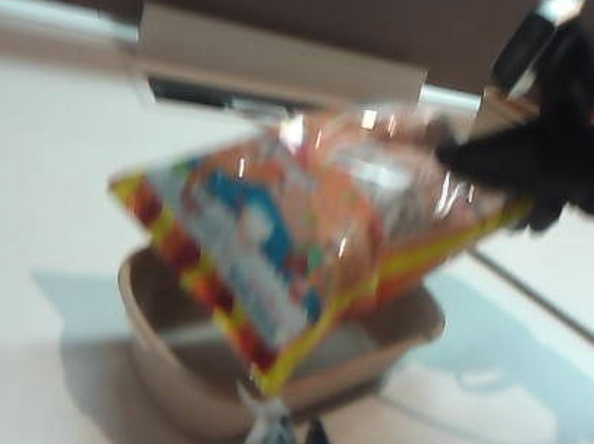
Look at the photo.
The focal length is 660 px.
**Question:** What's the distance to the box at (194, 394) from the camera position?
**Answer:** 30.2 cm

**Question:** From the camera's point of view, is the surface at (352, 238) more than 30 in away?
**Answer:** no

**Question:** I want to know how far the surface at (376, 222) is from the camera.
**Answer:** 30.2 cm

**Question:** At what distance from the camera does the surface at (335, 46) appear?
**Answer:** 80.1 cm

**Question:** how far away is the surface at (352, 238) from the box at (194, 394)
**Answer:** 9.7 cm

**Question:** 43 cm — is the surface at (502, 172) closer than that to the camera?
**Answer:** yes

